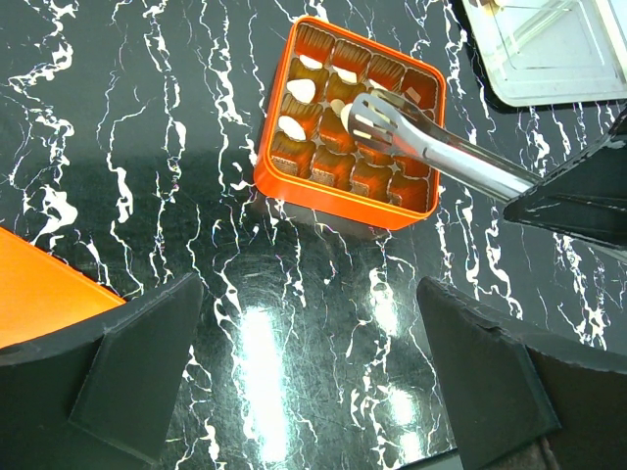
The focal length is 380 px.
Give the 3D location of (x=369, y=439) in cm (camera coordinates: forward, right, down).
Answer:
(37.8, 5.5, 20.0)

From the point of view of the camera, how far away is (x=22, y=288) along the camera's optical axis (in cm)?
30.3

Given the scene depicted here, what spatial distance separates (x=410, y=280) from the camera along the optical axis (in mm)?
431

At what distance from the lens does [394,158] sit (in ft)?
1.374

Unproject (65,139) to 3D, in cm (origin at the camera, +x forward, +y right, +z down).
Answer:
(34.2, -22.6, -9.0)

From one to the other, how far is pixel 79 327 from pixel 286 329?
0.964ft

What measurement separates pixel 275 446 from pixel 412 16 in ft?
1.807

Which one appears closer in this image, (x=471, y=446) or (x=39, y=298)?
(x=471, y=446)

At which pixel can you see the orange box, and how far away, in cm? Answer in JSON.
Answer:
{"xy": [337, 202], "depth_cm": 37.8}

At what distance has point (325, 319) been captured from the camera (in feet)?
1.273

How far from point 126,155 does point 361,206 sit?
22.9 centimetres

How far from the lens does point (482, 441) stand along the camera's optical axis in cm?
9.9

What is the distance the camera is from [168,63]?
0.389 m

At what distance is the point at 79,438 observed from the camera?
0.071 metres

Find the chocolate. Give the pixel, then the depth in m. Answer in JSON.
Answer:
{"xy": [304, 89], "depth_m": 0.403}

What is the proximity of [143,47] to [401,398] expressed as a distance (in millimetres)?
448

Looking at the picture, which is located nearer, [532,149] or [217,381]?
[217,381]

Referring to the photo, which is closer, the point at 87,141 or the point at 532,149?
the point at 87,141

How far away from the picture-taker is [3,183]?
0.319m
